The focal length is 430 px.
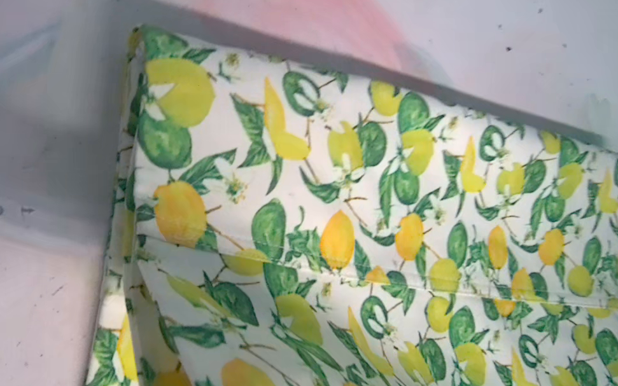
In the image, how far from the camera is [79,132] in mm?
151

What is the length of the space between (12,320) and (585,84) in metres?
0.414

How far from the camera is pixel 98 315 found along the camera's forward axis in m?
0.152

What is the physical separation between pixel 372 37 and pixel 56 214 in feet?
0.599

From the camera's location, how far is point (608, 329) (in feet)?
1.081

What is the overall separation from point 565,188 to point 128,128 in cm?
26.1

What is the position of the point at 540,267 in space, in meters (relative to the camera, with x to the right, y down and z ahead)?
(0.137, 0.044, 0.297)

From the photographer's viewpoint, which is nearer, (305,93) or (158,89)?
(158,89)

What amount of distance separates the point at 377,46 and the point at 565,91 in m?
0.186

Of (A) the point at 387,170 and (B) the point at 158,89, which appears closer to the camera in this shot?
(B) the point at 158,89

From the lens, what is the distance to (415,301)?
23.8 cm

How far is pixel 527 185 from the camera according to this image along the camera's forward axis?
0.919 feet

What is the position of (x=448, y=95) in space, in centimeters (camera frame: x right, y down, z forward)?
(7.9, -5.4, 28.6)

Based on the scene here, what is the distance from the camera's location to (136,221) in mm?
149

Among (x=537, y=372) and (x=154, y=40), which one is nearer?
(x=154, y=40)

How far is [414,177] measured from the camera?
0.233m

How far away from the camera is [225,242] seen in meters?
0.171
